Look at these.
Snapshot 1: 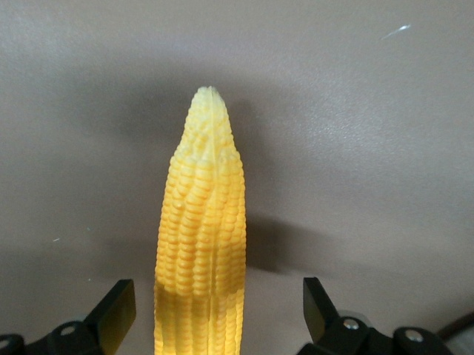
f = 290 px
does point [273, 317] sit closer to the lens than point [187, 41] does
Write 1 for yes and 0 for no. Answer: 0
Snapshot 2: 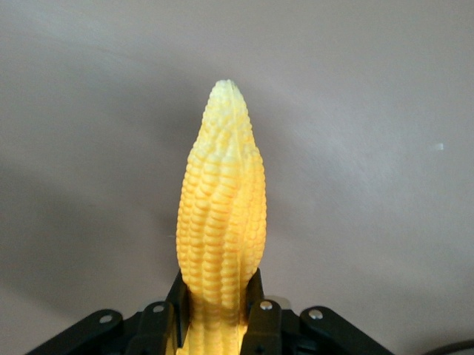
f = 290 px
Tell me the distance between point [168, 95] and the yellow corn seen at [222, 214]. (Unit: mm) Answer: 158 millimetres
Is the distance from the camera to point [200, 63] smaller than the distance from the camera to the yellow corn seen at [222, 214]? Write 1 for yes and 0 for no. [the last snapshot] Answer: 0
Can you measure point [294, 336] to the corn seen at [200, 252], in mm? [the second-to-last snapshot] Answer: 107 millimetres
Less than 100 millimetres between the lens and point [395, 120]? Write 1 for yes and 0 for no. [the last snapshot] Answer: 0
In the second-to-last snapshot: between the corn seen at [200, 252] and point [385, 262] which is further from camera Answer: point [385, 262]
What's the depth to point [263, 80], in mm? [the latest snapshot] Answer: 233 millimetres
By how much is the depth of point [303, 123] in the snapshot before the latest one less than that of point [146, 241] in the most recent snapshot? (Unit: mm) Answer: 108 millimetres
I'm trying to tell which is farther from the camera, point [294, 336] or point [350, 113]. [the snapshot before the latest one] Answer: point [294, 336]
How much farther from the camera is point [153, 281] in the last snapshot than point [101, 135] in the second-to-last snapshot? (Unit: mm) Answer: 108 millimetres
